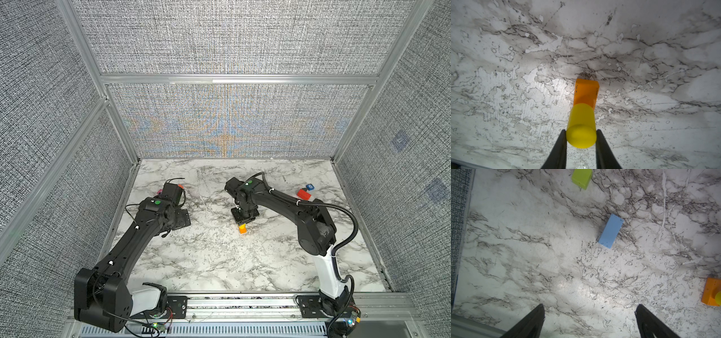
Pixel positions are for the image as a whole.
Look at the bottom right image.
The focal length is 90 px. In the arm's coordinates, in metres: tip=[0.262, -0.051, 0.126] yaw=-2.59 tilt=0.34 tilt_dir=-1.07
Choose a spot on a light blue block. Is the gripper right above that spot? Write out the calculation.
Light blue block: at (611, 231)
Going straight down, the gripper lands at: (587, 272)
Error right in the image ≈ 0.047 m
Error up in the image ≈ 0.085 m
Image right, in the arm's axes = (cos(yaw), sin(yaw)) = (cos(-2.59), sin(-2.59)) = (-0.852, -0.524)
Image up, in the arm's axes = (-sin(yaw), cos(yaw)) = (0.524, -0.852)
Move = error right × image right + error up × image up = 0.047 × (-0.852, -0.524) + 0.085 × (0.524, -0.852) = (0.004, -0.097) m
New position = tip + move = (0.262, -0.051) + (0.004, -0.097) = (0.266, -0.148) m
Distance to move = √(0.004² + (-0.097)²) = 0.097 m
Lined up (within 0.02 m)? 0.097 ≥ 0.02, so no
